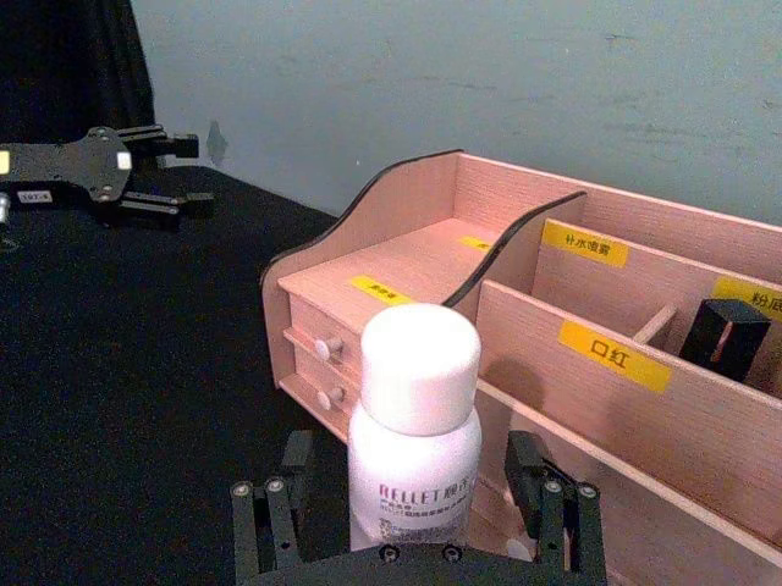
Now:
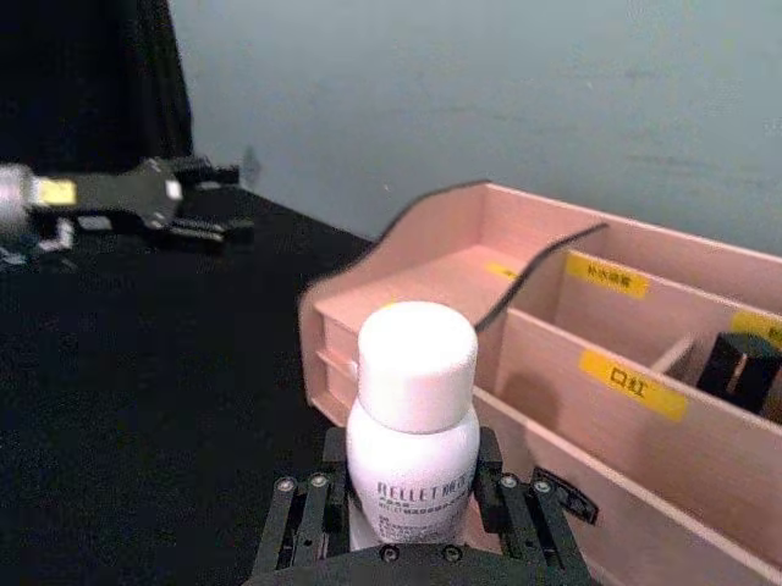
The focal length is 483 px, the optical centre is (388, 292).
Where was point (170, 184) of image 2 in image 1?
[120, 155]
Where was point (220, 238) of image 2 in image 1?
[175, 212]
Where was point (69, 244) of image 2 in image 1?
[4, 219]
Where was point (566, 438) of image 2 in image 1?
[544, 414]
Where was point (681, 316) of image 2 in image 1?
[662, 284]
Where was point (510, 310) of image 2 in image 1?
[485, 282]
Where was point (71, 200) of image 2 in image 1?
[7, 171]
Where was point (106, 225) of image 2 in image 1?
[48, 198]
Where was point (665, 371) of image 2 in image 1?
[647, 341]
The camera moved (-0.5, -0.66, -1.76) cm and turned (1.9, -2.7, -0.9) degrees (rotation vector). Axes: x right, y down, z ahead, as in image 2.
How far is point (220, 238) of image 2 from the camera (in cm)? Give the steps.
Match in image 1: (175, 212)
Lens distortion: small
Corrected for the turn = (175, 212) rotated by (-1.9, 2.7, 0.9) degrees = (204, 227)
Shift in x = 204 - 220 = -16 px
Pixels from centre = 204 - 388 = -184 px
Depth = (focal length * move right - pixels from centre * move ahead) / shift = (483 * (-0.5) - (-184) * (-1.76)) / (-16) = (-241.5 - 323.84) / (-16) = -565.34 / (-16) = 35.3 cm
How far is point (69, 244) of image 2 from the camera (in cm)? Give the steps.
Match in image 1: (4, 219)
Lens distortion: small
Corrected for the turn = (4, 219) rotated by (-1.9, 2.7, 0.9) degrees = (42, 232)
Shift in x = 42 - 69 = -27 px
Pixels from centre = 42 - 388 = -346 px
Depth = (focal length * move right - pixels from centre * move ahead) / shift = (483 * (-0.5) - (-346) * (-1.76)) / (-27) = (-241.5 - 608.96) / (-27) = -850.46 / (-27) = 31.5 cm
